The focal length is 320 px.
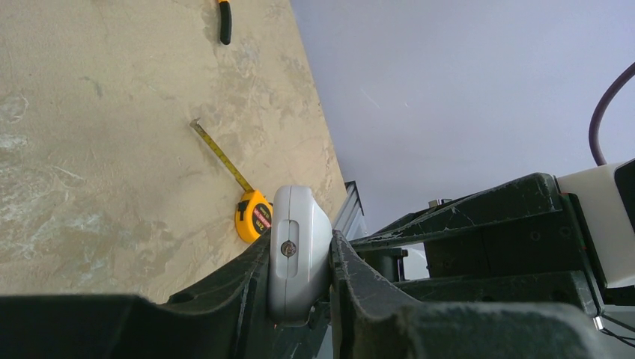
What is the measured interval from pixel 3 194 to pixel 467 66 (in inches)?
27.42

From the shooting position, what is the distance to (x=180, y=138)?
12.89 inches

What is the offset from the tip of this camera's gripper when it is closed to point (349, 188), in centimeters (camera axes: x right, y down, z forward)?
(7.5, -1.0, 65.4)

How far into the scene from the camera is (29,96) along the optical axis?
21.5cm

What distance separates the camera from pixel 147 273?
273mm

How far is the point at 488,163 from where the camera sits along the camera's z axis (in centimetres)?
69.9

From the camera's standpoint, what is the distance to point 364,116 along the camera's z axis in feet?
2.434

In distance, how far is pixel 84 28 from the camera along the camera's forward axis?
255 mm

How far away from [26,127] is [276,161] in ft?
1.022

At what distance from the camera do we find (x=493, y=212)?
0.573 feet

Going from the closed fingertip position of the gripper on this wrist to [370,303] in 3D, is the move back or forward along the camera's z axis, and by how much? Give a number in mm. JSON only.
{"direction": "back", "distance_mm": 78}

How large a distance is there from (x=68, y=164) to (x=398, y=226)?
0.791 feet

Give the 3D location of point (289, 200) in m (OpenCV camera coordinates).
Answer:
(-0.011, 0.006, 0.111)

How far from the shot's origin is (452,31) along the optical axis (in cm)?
61.8

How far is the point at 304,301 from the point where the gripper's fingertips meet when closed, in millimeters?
48

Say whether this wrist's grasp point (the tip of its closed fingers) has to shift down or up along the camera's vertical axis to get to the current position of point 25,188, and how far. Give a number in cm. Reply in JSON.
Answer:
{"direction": "up", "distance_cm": 2.0}

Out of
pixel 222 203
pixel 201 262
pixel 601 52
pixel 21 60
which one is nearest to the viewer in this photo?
pixel 21 60

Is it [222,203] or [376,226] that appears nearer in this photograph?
[222,203]

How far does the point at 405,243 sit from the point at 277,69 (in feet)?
1.442

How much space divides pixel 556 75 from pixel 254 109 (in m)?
0.563

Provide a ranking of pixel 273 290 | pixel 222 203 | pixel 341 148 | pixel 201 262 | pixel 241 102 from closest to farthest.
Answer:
1. pixel 273 290
2. pixel 201 262
3. pixel 222 203
4. pixel 241 102
5. pixel 341 148

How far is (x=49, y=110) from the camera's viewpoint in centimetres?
22.4

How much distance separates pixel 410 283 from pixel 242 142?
30.4 cm

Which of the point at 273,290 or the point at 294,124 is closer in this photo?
the point at 273,290

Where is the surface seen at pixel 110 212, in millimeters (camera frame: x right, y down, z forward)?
(-168, 24, 252)

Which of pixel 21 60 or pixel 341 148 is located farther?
pixel 341 148

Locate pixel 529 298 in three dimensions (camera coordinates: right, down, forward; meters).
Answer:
(0.103, 0.058, 0.158)
